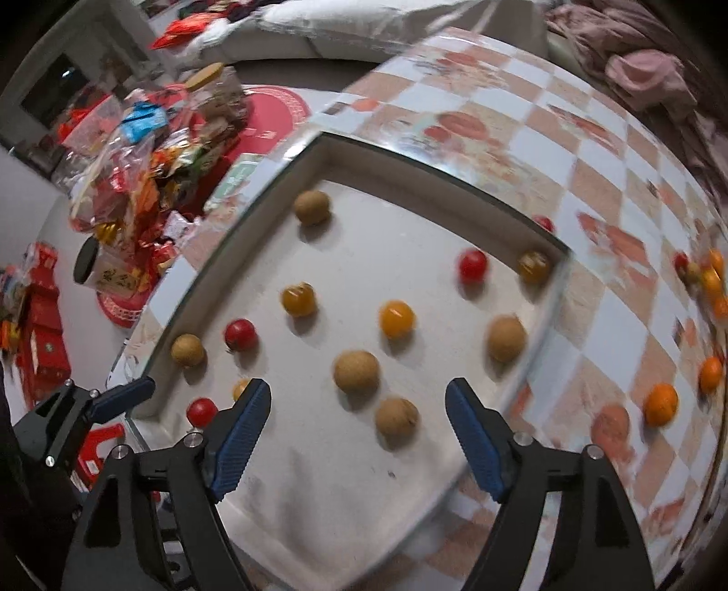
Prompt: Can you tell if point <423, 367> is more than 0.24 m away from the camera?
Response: No.

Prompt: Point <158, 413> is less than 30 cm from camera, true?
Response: Yes.

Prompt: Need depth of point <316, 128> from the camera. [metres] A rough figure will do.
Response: Approximately 0.24 m.

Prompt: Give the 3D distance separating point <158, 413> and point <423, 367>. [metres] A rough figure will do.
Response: Approximately 0.22 m.

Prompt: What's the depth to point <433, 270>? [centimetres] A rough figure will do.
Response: Approximately 18 cm.

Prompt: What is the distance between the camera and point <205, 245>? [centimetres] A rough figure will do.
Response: Approximately 23 cm.

